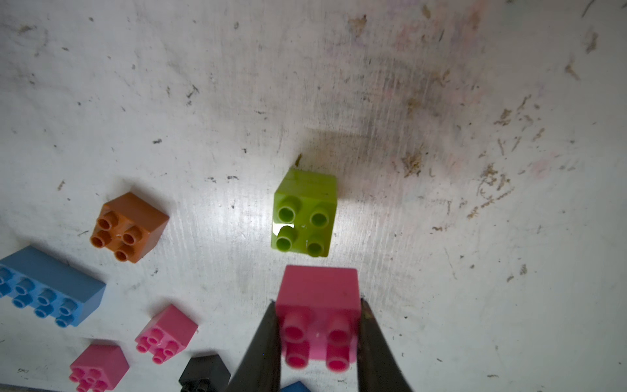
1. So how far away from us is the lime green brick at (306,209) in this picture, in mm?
Approximately 113 millimeters.
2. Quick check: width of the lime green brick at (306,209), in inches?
I'd put it at 1.3 inches.
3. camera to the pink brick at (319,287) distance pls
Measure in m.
That's 0.092 meters.
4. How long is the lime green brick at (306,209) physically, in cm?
4.7 centimeters end to end.
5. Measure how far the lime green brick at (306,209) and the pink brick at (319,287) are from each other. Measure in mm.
My estimate is 36 millimeters.
